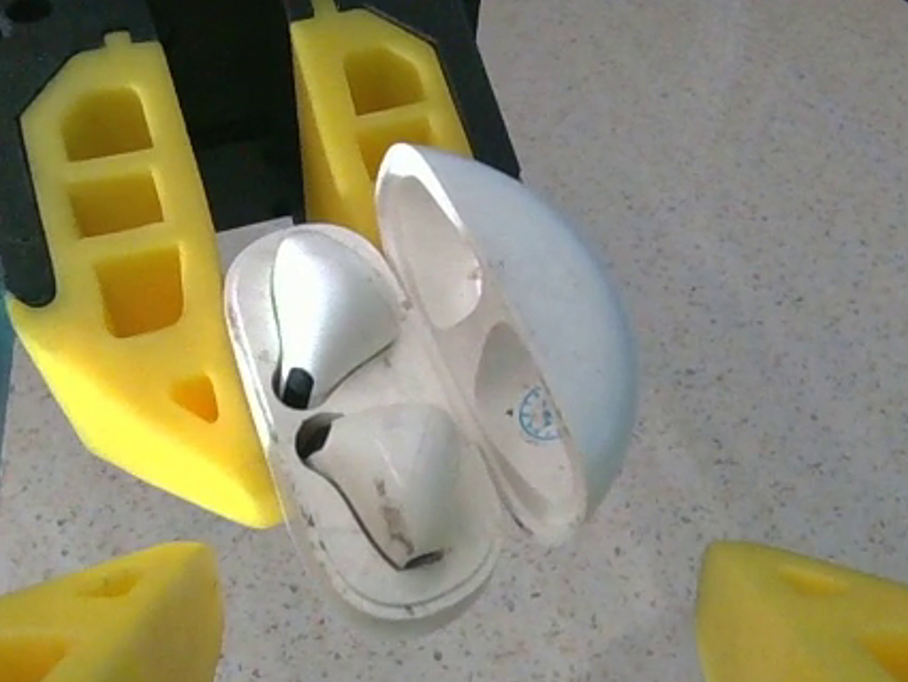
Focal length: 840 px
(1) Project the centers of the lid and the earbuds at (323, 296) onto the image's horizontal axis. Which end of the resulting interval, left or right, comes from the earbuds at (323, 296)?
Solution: left
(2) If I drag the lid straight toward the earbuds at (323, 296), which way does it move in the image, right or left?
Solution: left
